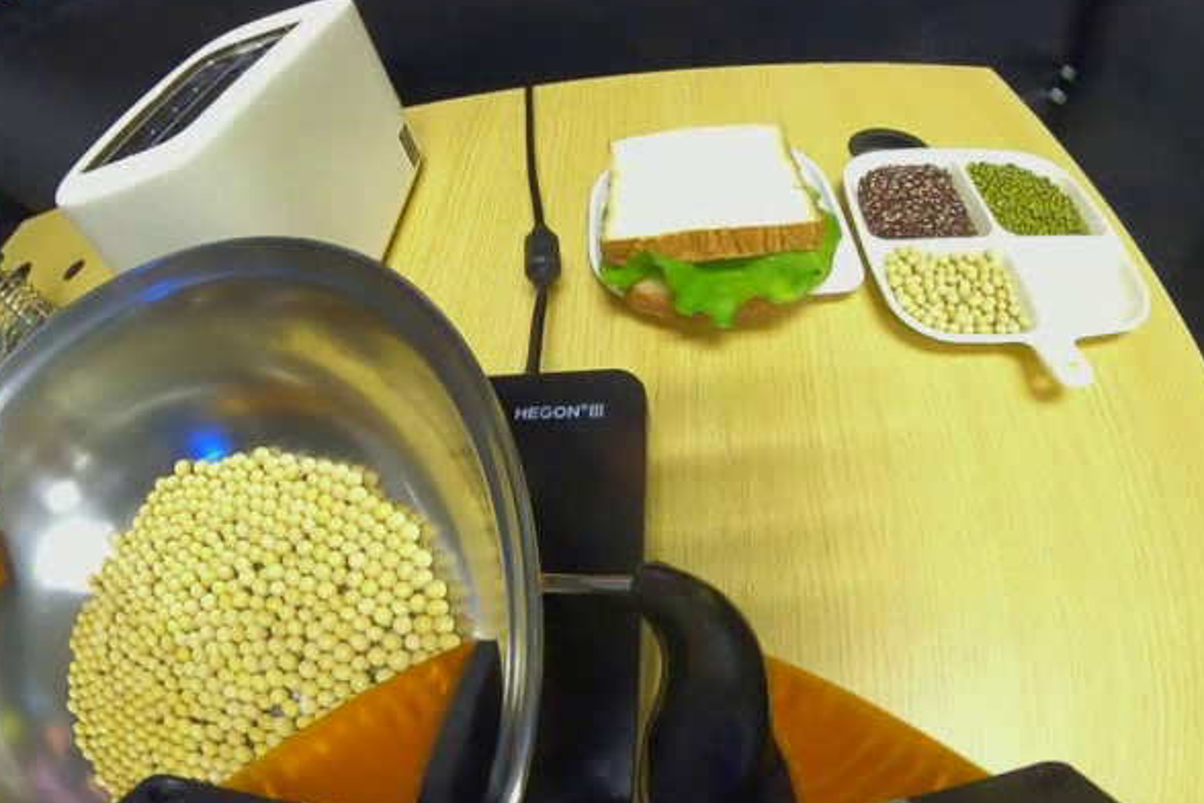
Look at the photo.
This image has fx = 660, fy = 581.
If the sandwich and the white toaster swapped places, would the sandwich end up farther left in the picture?
yes
Reading this image like a line of English text, which would you reach first, the sandwich or the white toaster?
the white toaster
